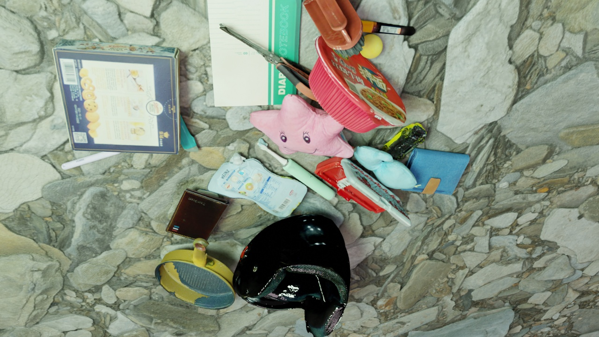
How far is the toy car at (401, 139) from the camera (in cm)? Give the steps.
Edge pixels: (386, 152), (421, 124)
Real span ≈ 9.2 cm
Span in pixels = sqrt((421 - 386)^2 + (152 - 124)^2) = 45 px
Focal length ≈ 430 px
Depth = focal length * real span / span in pixels = 430 * 9.2 / 45 = 87.9 cm
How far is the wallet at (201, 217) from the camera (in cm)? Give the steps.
Edge pixels: (206, 192), (184, 237)
Real span ≈ 10.5 cm
Span in pixels = sqrt((206 - 184)^2 + (237 - 192)^2) = 50 px
Depth = focal length * real span / span in pixels = 430 * 10.5 / 50 = 90.3 cm
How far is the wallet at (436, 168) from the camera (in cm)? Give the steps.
Edge pixels: (406, 163), (464, 170)
Real span ≈ 12.9 cm
Span in pixels = sqrt((464 - 406)^2 + (170 - 163)^2) = 58 px
Depth = focal length * real span / span in pixels = 430 * 12.9 / 58 = 95.6 cm
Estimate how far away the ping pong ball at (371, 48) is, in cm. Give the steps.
Edge pixels: (371, 33), (371, 59)
Real span ≈ 4.3 cm
Span in pixels = 59 - 33 = 26 px
Depth = focal length * real span / span in pixels = 430 * 4.3 / 26 = 71.1 cm
